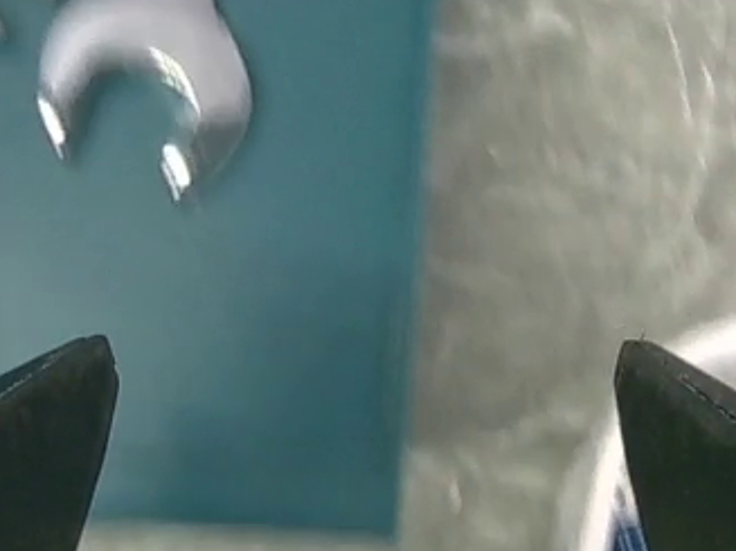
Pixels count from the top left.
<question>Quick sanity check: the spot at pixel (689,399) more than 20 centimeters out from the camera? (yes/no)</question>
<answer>no</answer>
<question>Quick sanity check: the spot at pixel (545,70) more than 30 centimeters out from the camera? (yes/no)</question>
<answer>yes</answer>
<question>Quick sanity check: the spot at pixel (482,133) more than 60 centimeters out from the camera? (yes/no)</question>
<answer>no</answer>
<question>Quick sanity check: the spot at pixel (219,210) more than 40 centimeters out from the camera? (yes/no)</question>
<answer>no</answer>
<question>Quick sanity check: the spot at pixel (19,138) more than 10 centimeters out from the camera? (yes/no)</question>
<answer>yes</answer>
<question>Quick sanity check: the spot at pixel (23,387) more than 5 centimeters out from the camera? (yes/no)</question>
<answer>yes</answer>
